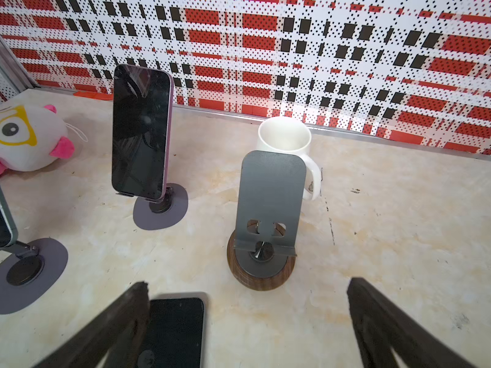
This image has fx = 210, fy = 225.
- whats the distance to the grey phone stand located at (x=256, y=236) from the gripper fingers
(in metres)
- approximately 0.133 metres
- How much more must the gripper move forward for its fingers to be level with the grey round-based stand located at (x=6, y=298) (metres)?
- approximately 0.099 metres
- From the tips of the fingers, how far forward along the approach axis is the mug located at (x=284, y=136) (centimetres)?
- approximately 28.1 centimetres
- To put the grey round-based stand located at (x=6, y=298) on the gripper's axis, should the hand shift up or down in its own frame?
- down
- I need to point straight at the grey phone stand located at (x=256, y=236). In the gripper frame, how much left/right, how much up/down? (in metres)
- right by 0.010 metres / down by 0.067 metres
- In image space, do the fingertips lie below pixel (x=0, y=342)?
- no
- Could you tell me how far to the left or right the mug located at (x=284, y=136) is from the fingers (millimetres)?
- right by 65 millimetres
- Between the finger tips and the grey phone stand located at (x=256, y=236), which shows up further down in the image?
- the finger tips
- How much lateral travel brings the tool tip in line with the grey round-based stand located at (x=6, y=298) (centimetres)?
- left by 28.3 centimetres
